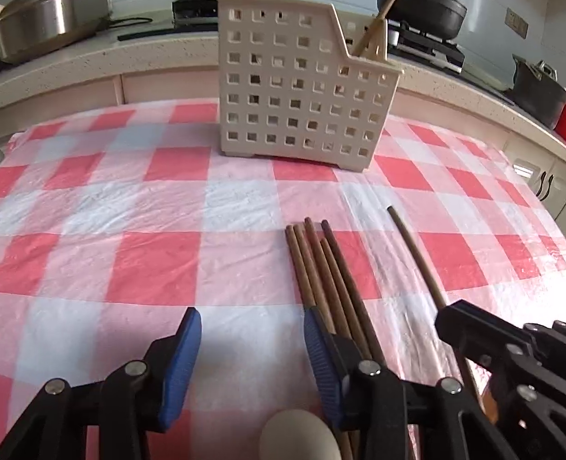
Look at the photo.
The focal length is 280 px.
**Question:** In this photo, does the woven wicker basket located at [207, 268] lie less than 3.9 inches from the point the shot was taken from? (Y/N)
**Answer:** There isn't a woven wicker basket in this view.

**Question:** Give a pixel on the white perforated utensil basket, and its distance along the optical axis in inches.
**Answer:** [300, 95], 8.3 inches

